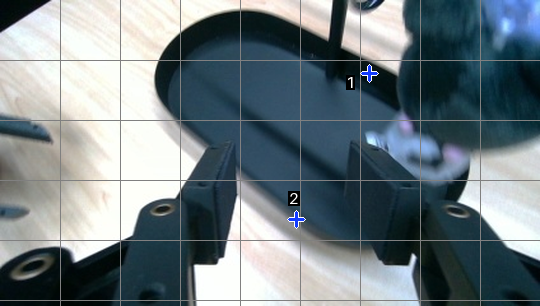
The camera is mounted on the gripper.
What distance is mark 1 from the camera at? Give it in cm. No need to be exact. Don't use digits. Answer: twenty-six centimetres
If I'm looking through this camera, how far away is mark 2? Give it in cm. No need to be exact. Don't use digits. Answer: twenty-two centimetres
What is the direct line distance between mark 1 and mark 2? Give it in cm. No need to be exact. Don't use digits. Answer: fifteen centimetres
